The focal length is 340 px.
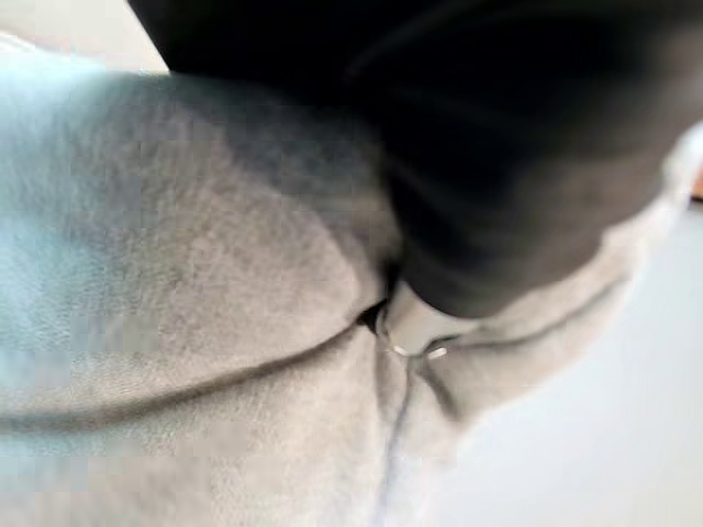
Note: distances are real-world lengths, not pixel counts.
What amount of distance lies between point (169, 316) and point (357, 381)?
56mm

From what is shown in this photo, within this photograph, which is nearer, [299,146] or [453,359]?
[299,146]

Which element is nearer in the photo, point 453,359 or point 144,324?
point 144,324

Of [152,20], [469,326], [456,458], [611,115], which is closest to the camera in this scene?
[611,115]

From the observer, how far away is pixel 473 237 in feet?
0.214

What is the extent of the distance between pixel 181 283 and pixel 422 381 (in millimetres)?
76

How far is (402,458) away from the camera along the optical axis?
119mm

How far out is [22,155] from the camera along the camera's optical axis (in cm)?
7.4

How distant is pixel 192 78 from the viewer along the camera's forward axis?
0.247 feet

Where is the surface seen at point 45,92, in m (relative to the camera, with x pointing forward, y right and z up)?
(0.072, -0.066, 0.040)

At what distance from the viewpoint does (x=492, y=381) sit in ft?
0.340

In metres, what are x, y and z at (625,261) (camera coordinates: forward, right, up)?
(0.082, 0.063, 0.005)

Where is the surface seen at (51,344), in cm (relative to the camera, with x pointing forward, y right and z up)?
(7.8, -6.9, -1.4)

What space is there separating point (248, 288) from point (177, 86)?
0.046 m

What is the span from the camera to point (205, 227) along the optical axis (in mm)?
79

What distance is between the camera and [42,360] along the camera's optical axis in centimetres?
7.8

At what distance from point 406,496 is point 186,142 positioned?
0.413ft

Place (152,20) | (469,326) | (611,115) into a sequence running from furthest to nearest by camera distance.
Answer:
(469,326)
(152,20)
(611,115)

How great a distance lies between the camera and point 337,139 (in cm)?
7.5

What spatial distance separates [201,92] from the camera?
0.245ft

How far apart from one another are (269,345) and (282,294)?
0.043 ft

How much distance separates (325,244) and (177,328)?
3.9cm

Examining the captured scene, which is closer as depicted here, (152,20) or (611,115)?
(611,115)
